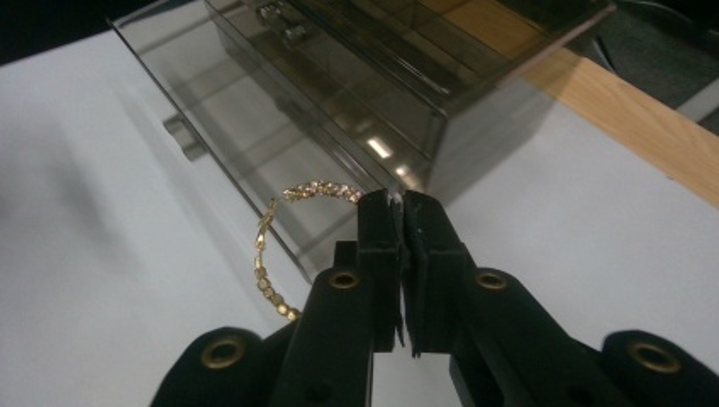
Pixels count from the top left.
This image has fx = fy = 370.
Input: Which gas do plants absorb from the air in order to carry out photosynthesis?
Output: Carbon dioxide
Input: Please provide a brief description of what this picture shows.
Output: A black robotic gripper holds a gold-coloured beaded bracelet near an open, transparent smoky-tinted drawer on a white surface.
Input: does the point at (x=282, y=99) exceed 15 in in distance from the camera
Return a boolean.
Output: false
Input: The point at (x=428, y=87) closer than the point at (x=233, y=245)? Return a boolean.
Output: true
Input: In terms of distance to the camera, which is greater: the point at (x=546, y=319) or the open drawer at (x=255, y=144)? Answer in a sentence.
Output: That would be the open drawer at (x=255, y=144).
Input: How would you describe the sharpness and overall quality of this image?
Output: The image is somewhat soft and grainy, with limited fine detail.
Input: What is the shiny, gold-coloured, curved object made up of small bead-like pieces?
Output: A bracelet
